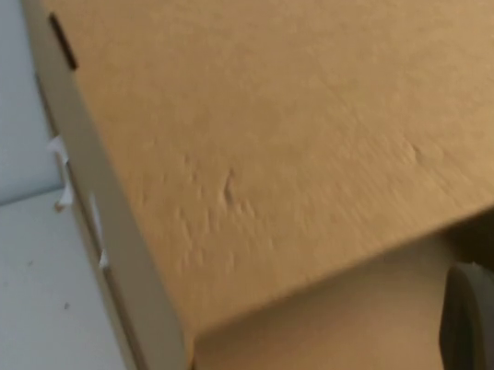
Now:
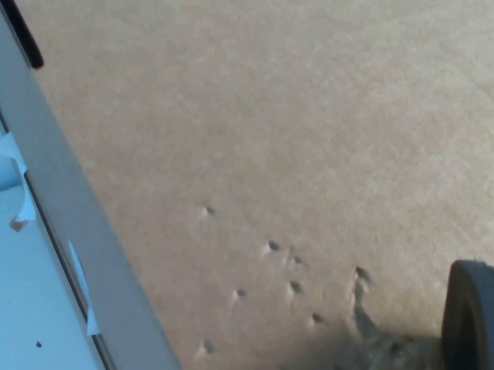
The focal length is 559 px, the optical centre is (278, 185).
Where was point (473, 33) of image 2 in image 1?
[334, 57]
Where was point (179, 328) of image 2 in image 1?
[131, 185]
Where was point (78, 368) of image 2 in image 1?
[95, 318]
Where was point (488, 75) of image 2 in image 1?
[335, 81]
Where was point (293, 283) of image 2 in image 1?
[193, 172]
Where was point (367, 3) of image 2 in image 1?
[271, 38]
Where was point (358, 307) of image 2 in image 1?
[224, 185]
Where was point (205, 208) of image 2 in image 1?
[153, 136]
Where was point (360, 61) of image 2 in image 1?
[258, 70]
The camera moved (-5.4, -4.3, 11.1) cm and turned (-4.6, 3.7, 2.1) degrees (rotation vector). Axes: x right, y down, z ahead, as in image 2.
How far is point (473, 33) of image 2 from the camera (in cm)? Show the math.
Match in image 1: (334, 57)
Lens distortion: small
Without the rotation = (334, 57) rotated by (4.6, -3.7, -2.1) degrees = (293, 8)
Disparity in x = 293 - 473 = -180 px
Pixels from centre = 293 - 278 = 15 px
Depth = (focal length * move right - pixels from centre * move ahead) / disparity = (559 * (-5.4) - 15 * 11.1) / (-180) = (-3018.6 - 166.5) / (-180) = -3185.1 / (-180) = 17.7 cm
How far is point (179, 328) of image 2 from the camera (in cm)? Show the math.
Match in image 1: (131, 185)
Lens distortion: small
Without the rotation = (131, 185) rotated by (4.6, -3.7, -2.1) degrees = (90, 146)
Disparity in y = 146 - 328 = -182 px
Pixels from centre = 146 - 185 = -39 px
Depth = (focal length * move down - pixels from centre * move ahead) / disparity = (559 * (-4.3) - (-39) * 11.1) / (-182) = (-2403.7 - (-432.9)) / (-182) = -1970.8 / (-182) = 10.8 cm
